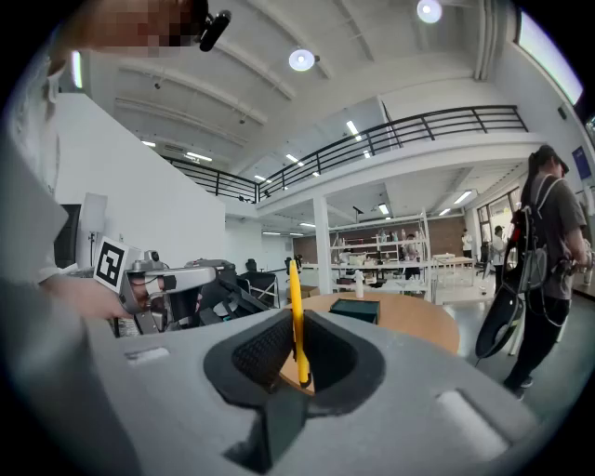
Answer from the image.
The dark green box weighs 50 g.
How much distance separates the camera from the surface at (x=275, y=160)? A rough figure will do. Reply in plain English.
Looking through the camera, the surface at (x=275, y=160) is about 21ft away.
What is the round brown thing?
It is a wooden table.
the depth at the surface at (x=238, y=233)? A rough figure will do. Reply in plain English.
From the lens, the surface at (x=238, y=233) is about 16ft away.
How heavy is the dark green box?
The dark green box weighs 50 g.
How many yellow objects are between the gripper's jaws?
Just one.
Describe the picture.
A gripper holds a slim yellow object near a round wooden table in a large white workshop with a balcony, shelves and several people.
